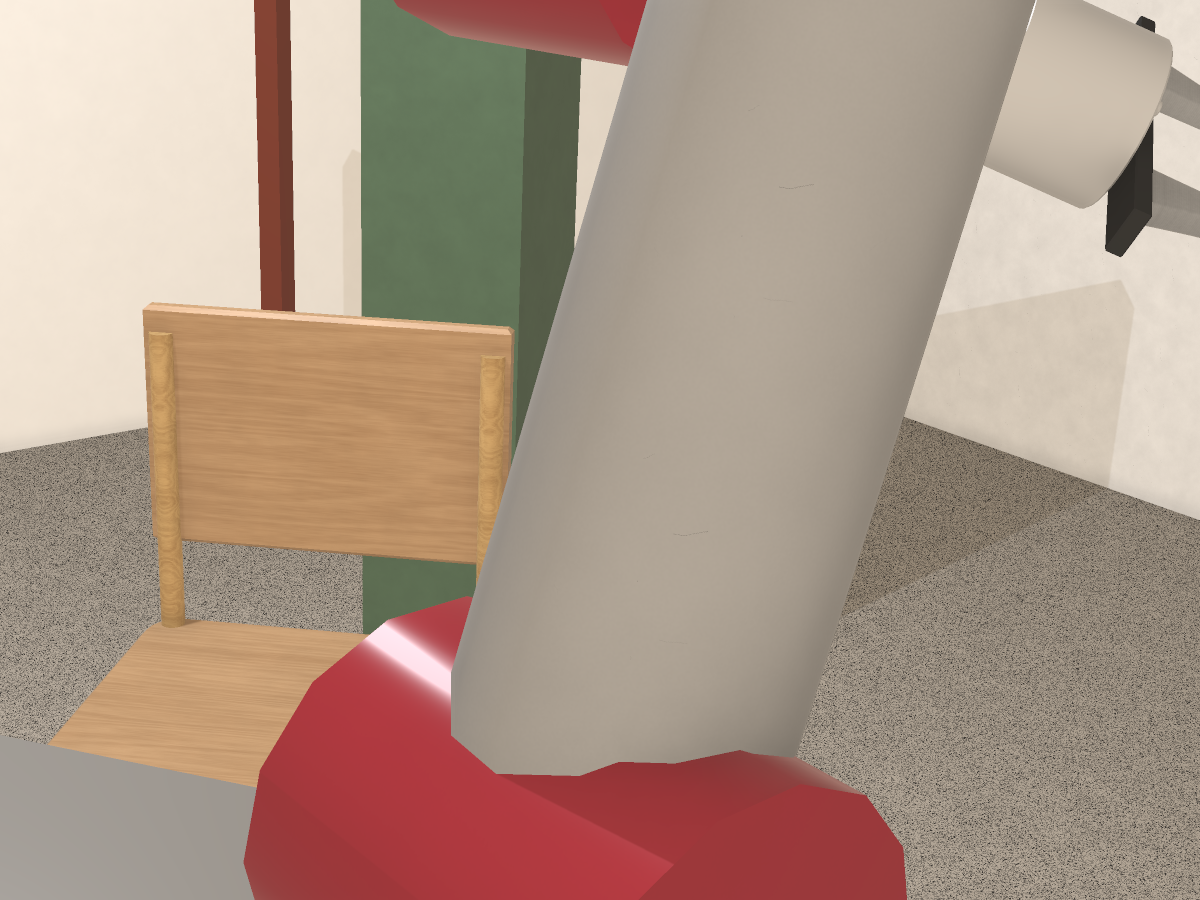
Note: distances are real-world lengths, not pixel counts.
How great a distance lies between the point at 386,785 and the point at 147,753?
1.455 meters

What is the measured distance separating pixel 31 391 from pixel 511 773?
381.2 centimetres

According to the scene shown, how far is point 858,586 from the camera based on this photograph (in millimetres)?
3414

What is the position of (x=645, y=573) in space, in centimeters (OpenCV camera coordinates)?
(0.9, 2.6, 35.6)

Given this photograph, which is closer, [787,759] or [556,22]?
[787,759]

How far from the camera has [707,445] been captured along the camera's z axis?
35.3 cm

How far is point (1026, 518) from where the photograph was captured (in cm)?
381.7

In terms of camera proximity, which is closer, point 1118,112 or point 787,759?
point 787,759

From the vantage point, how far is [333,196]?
14.129 feet

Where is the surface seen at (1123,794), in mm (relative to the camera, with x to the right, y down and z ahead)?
(817, 538, 2678)

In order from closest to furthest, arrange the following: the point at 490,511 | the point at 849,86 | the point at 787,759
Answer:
the point at 849,86 → the point at 787,759 → the point at 490,511

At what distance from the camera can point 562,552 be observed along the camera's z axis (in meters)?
0.364

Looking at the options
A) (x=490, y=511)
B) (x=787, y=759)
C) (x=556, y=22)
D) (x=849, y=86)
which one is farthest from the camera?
(x=490, y=511)

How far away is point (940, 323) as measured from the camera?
4344 millimetres

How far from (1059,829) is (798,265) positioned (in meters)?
2.392

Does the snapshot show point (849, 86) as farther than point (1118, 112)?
No

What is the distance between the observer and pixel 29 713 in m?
2.778

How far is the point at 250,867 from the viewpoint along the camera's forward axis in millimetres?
412

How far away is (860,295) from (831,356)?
0.014 metres

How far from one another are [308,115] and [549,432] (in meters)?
3.974

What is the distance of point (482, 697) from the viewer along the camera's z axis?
1.236 ft

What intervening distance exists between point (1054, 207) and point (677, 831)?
152.47 inches

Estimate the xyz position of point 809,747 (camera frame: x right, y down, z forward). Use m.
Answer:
(0.340, 0.482, 2.779)
